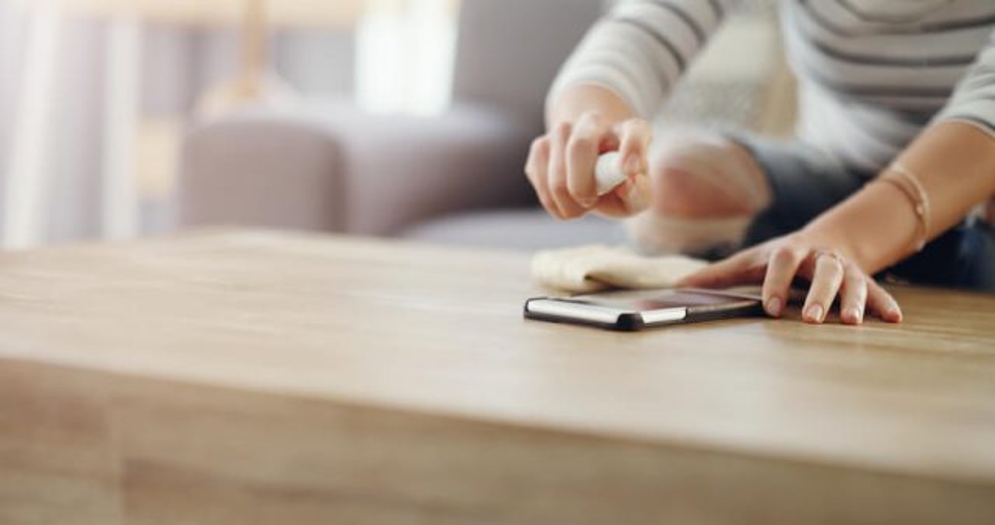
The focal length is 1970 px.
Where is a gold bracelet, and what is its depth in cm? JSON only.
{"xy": [913, 196], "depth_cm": 129.2}
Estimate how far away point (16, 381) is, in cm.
96.2
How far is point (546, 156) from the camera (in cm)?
126.1
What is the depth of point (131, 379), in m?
0.934
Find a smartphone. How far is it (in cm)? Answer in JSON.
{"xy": [642, 308], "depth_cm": 111.3}
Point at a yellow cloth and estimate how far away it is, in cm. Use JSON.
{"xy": [608, 269], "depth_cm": 123.7}
